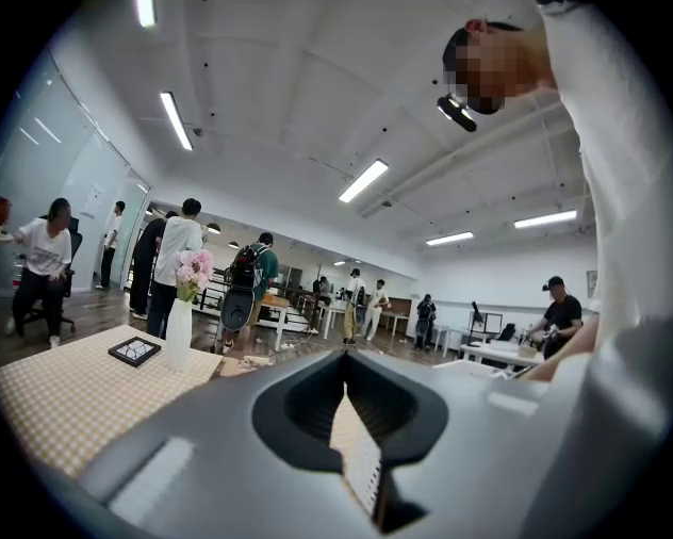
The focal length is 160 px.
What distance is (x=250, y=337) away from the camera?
97.92 inches

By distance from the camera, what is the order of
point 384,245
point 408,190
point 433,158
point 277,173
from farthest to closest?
point 384,245, point 277,173, point 408,190, point 433,158

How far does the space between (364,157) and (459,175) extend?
1761mm

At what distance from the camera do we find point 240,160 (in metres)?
3.132

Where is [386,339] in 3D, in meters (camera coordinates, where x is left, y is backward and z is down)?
(-1.389, -4.194, 1.970)

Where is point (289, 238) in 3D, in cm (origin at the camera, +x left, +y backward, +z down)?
(109.7, -359.9, -72.8)

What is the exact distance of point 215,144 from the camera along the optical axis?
8.436 feet

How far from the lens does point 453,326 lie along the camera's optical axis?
148.97 inches

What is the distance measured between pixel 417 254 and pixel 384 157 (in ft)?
11.646

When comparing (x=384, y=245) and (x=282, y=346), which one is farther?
(x=384, y=245)

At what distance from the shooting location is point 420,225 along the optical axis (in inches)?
158.81

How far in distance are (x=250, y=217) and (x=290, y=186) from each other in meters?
1.216

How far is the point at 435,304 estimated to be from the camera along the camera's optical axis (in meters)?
4.422

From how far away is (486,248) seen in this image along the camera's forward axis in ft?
11.295

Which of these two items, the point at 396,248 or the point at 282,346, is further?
the point at 396,248

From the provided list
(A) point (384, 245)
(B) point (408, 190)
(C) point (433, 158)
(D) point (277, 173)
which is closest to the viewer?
(C) point (433, 158)

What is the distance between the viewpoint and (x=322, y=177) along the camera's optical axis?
341.7 centimetres

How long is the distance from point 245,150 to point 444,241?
5027 millimetres

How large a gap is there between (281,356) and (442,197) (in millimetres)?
4180

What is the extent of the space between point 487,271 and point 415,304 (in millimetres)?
2417

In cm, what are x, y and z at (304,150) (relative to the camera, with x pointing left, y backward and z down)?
(65.7, -275.8, -238.1)

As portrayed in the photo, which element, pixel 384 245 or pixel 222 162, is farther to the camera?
pixel 384 245

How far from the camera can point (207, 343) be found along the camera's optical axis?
179.2cm
